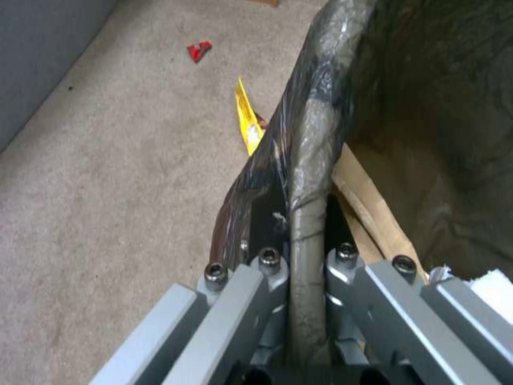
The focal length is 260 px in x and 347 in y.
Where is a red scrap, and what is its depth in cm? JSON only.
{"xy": [196, 49], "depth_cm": 68.8}
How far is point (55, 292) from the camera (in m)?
0.39
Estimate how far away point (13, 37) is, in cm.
49.1
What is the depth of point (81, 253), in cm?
41.8
